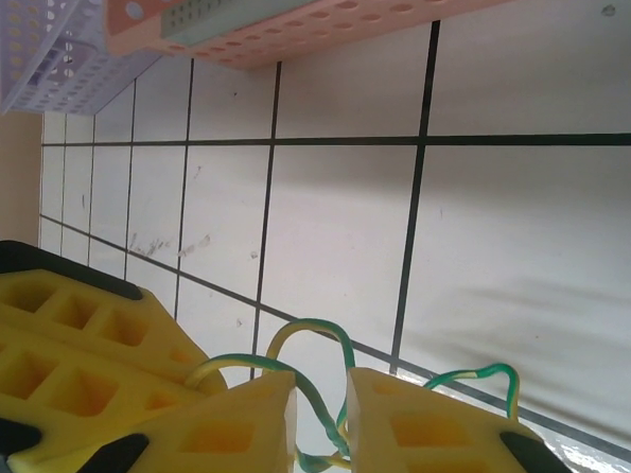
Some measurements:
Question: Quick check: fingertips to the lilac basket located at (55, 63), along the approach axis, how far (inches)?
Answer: Close to 10.6 inches.

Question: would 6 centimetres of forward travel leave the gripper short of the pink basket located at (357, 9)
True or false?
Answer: true

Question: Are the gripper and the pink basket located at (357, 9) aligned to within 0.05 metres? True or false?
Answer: false

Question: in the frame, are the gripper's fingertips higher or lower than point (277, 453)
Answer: In the frame, the gripper's fingertips appear higher than point (277, 453).

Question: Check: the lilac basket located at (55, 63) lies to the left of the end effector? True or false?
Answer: true

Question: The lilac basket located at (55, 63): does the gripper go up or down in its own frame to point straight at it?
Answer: It's up.

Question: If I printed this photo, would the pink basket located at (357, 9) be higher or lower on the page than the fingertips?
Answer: The pink basket located at (357, 9) is higher in the photo.

